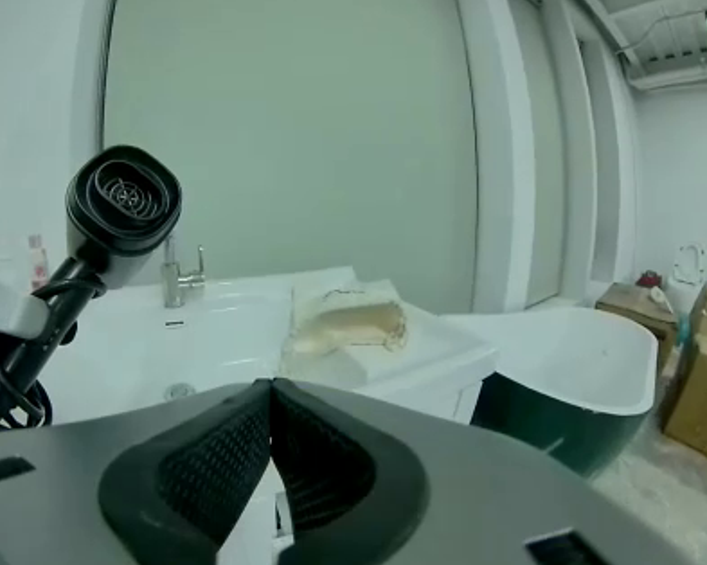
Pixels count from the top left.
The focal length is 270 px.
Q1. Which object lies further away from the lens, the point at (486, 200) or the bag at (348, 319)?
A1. I'd go with the point at (486, 200).

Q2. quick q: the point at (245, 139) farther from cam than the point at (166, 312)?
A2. yes

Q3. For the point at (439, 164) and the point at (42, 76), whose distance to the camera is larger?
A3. That would be the point at (439, 164).

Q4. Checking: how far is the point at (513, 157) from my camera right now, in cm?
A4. 113.3 cm from the camera.

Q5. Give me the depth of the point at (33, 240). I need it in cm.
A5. About 32.9 cm from the camera.

